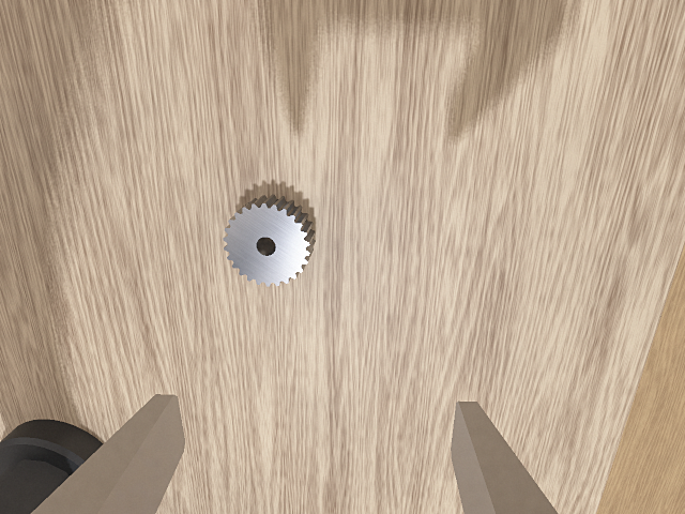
From the wrist camera, does the spot at pixel (294, 161) show up left or right of the gripper?
A) right
B) left
Answer:
B) left
Tell me the sideways offset of the gear at (262, 251) relative to the end effector.
A) left by 39 mm
B) right by 39 mm
Answer:
A) left by 39 mm
which way to nudge the arm for the spot at pixel (587, 409), left or right
A) right
B) left
Answer:
A) right
Where does the spot at pixel (174, 150) sit laterally compared with the fingertips?
A) left by 85 mm
B) right by 85 mm
Answer:
A) left by 85 mm
Along the direction of approach, how far does the gear at (262, 251) lie ahead of the tips?
A) 124 mm
B) 585 mm
C) 269 mm
D) 57 mm
Answer:
A) 124 mm
Determine the axial distance between the fingertips and the spot at pixel (174, 150).
A) 141 mm
B) 215 mm
C) 93 mm
Answer:
A) 141 mm
